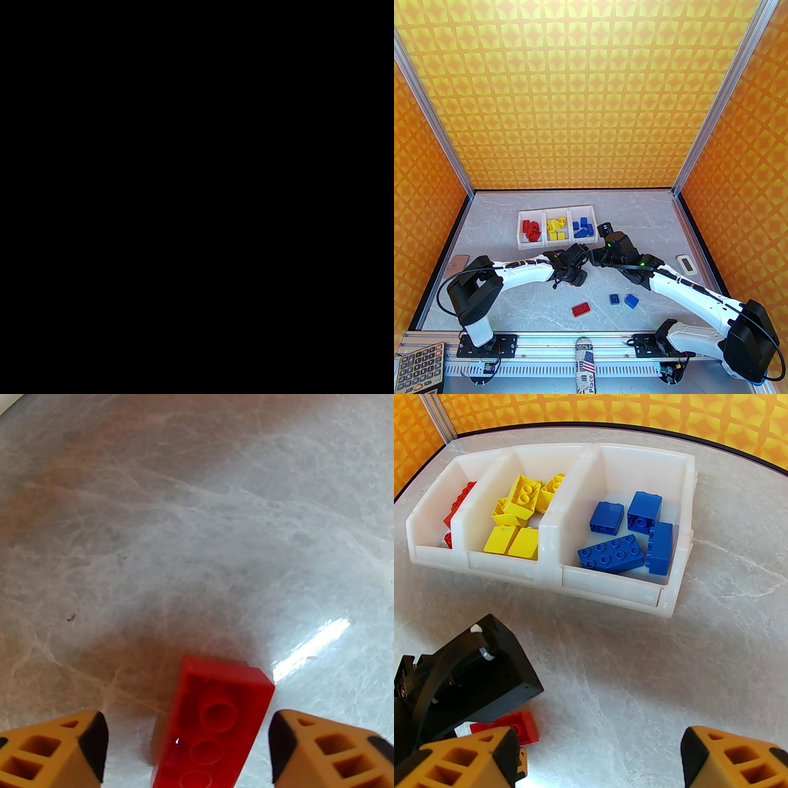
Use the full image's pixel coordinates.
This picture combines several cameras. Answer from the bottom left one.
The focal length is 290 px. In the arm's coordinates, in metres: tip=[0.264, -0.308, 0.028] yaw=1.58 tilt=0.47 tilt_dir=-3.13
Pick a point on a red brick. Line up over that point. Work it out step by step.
Red brick: pixel (214, 725)
Spot straight below the gripper: (165, 701)
Error right in the picture ≈ 0.016 m
Error up in the picture ≈ -0.004 m
Picture right, in the arm's axes = (cos(yaw), sin(yaw)) = (cos(1.58), sin(1.58)) = (-0.009, 1.000)
Picture up, in the arm's axes = (-sin(yaw), cos(yaw)) = (-1.000, -0.009)
Move = error right × picture right + error up × picture up = 0.016 × (-0.009, 1.000) + (-0.004) × (-1.000, -0.009) = (0.004, 0.016) m
Goal = tip + move = (0.264, -0.308) + (0.004, 0.016) = (0.268, -0.292) m
Length of the move = √(0.004² + 0.016²) = 0.016 m
Lined up before the move (within 0.02 m)? 0.016 < 0.02, so yes
